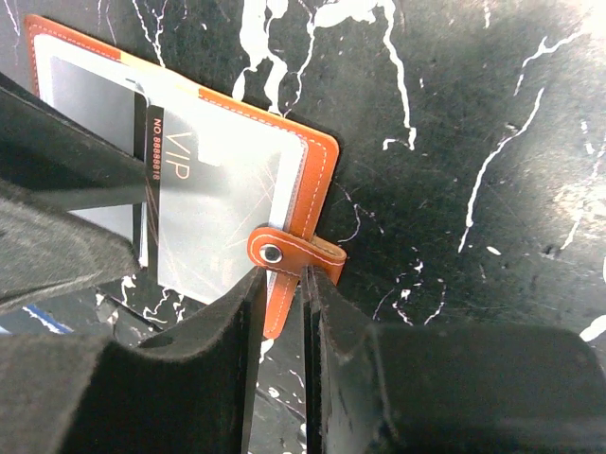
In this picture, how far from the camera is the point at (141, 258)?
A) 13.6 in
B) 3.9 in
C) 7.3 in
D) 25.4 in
C

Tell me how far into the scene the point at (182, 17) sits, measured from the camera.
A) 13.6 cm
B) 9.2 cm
A

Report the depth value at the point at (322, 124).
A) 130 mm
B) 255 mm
A

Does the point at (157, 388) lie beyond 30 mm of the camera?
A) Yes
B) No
A

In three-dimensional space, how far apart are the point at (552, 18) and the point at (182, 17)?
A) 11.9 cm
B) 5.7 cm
A

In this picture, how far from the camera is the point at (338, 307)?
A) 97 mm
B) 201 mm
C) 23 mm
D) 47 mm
A

